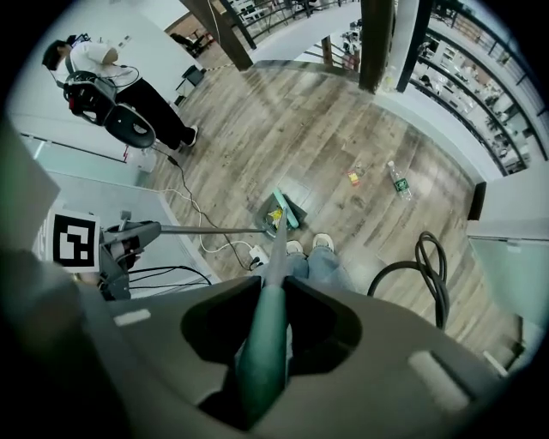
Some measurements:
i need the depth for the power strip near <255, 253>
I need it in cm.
approx. 78.0 cm
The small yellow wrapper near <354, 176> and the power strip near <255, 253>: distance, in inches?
approx. 28.9 in
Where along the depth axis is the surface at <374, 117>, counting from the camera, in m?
approx. 0.587 m
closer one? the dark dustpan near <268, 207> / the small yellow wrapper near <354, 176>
the small yellow wrapper
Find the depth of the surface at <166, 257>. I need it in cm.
approx. 82.1 cm
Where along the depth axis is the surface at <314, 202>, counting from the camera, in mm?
approx. 707 mm
